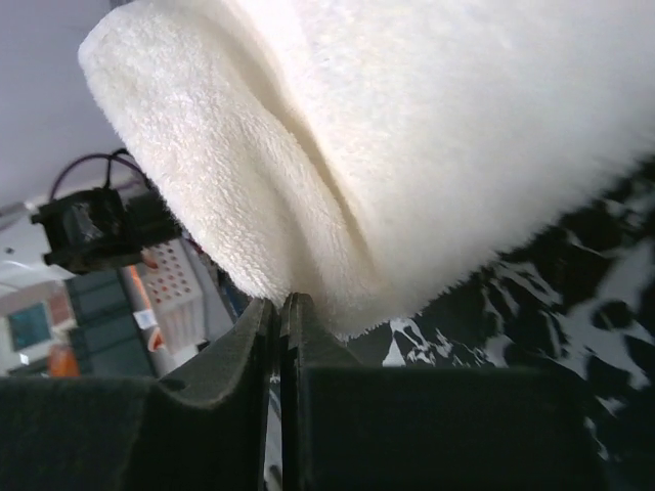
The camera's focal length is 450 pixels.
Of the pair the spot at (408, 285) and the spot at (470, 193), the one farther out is the spot at (408, 285).
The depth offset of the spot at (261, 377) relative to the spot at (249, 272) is -4.2 cm.
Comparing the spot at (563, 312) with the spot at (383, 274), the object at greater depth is the spot at (383, 274).
